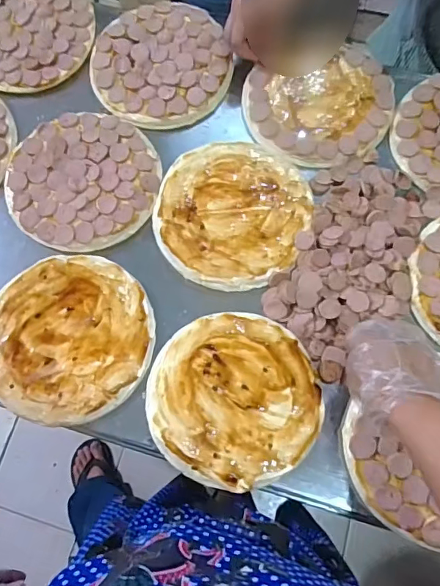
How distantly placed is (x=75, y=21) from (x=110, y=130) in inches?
8.13

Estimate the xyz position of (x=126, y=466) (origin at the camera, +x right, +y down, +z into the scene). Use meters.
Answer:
(-0.250, 0.461, 1.293)

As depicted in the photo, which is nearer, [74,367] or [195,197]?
[74,367]

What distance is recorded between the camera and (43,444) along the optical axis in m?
1.304

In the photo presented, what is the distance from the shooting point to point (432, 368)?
0.491 metres

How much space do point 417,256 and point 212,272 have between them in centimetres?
25.3

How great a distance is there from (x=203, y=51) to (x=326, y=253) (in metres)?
0.346

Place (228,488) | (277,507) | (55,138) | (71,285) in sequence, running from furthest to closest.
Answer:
1. (277,507)
2. (55,138)
3. (71,285)
4. (228,488)

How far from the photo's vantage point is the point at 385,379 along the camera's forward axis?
18.41 inches

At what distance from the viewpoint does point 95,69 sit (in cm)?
69.3

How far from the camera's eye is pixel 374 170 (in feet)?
2.183

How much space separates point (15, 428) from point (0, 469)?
0.113 meters

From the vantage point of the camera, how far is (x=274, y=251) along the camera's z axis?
2.032ft

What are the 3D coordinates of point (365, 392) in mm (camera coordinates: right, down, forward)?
(137, 94, 475)

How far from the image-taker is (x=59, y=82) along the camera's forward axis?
2.290ft

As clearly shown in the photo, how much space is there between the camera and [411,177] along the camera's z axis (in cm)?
66.2

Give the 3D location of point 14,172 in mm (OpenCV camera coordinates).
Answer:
(-275, -161, 635)

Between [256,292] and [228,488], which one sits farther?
[256,292]

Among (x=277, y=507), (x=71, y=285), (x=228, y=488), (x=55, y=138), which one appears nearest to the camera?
(x=228, y=488)

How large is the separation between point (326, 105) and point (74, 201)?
0.369 metres

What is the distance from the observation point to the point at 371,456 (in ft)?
1.767

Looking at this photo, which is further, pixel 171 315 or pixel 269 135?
pixel 269 135

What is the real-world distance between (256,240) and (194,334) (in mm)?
145
